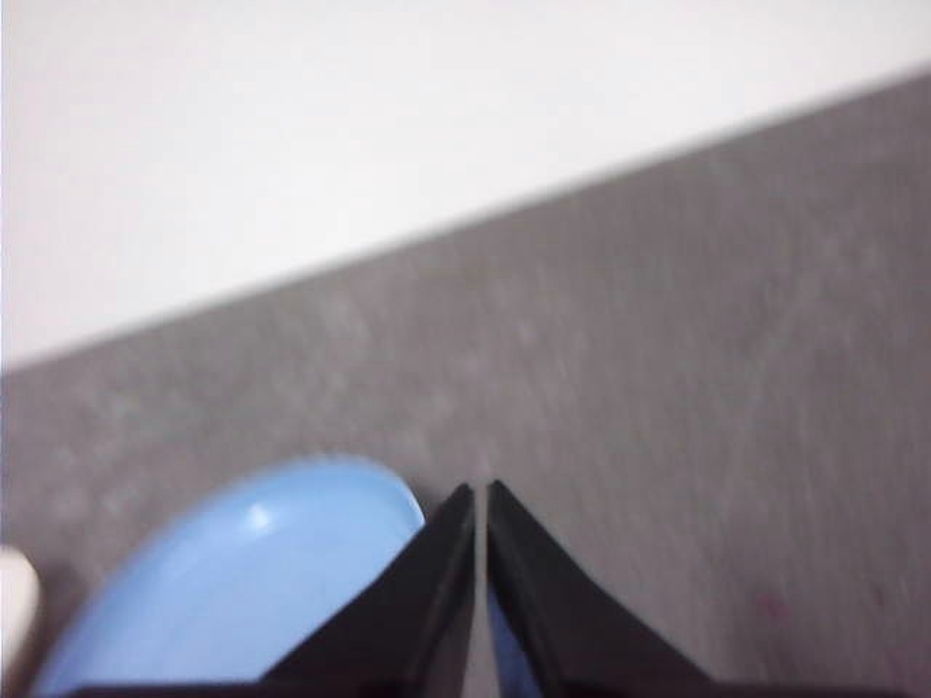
Q: How do I get my jaws over to the white plate at <15, 602>? Need all three directions. Report lengths in centimeters. Positive means right and up and forward.
A: [-28.1, -21.7, 21.1]
Q: my fingertips and the blue plate at <249, 582>: how far apart? Report lengths in centimeters.
A: 28.2
